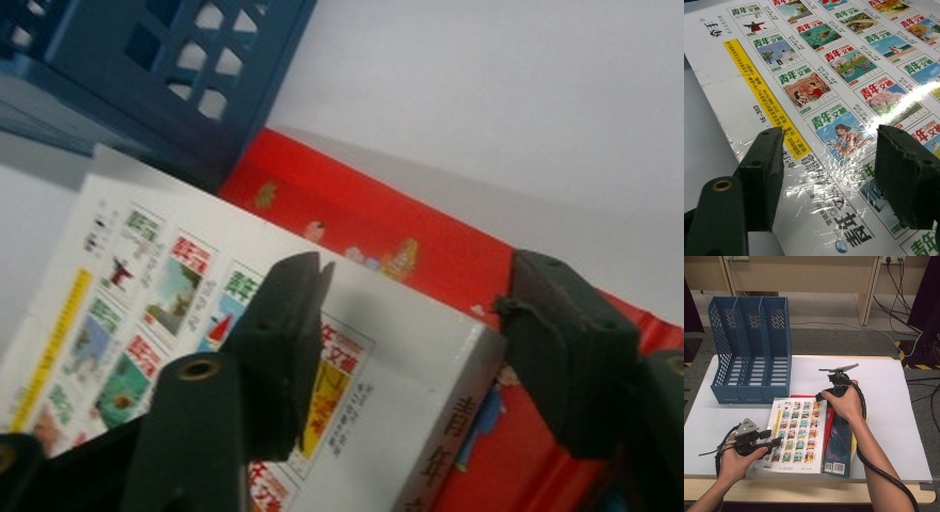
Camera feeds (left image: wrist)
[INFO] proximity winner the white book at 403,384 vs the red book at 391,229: the white book
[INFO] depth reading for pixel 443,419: 10 cm
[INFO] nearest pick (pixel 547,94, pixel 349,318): pixel 349,318
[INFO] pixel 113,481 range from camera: 6 cm
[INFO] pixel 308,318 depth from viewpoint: 8 cm
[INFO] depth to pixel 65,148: 27 cm
